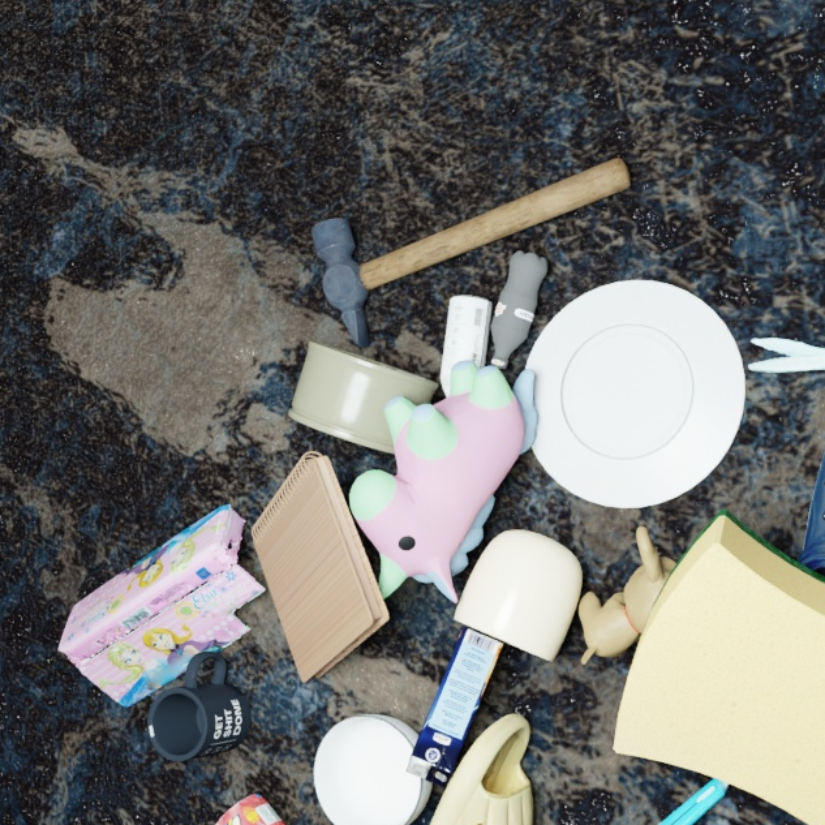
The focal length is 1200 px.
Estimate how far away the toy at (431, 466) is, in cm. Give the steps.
Edge pixels: (493, 365), (382, 595)
Real span ≈ 23.0 cm
Apparent span = √((493 - 382)² + (595 - 365)²) = 255 px
Depth = focal length · real span / apparent span = 1200 · 23.0 / 255 = 108.2 cm
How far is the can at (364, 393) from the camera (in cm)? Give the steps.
Edge pixels: (304, 359), (430, 401)
Real span ≈ 12.5 cm
Apparent span = √((430 - 304)² + (401 - 359)²) = 133 px
Depth = focal length · real span / apparent span = 1200 · 12.5 / 133 = 112.8 cm
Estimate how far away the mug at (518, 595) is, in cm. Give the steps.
Edge pixels: (546, 536), (501, 641)
Real span ≈ 10.3 cm
Apparent span = √((546 - 501)² + (641 - 536)²) = 114 px
Depth = focal length · real span / apparent span = 1200 · 10.3 / 114 = 108.4 cm
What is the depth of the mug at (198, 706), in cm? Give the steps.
Edge pixels: (200, 652), (200, 756)
Real span ≈ 10.4 cm
Apparent span = 756 - 652 = 104 px
Depth = focal length · real span / apparent span = 1200 · 10.4 / 104 = 120.0 cm
